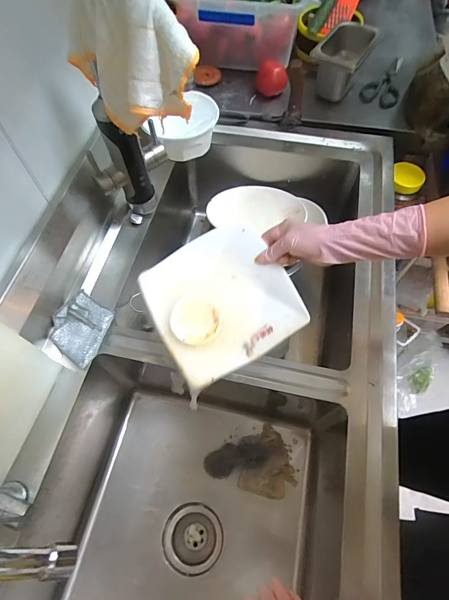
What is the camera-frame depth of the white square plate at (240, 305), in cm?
50.7
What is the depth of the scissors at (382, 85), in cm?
87.1
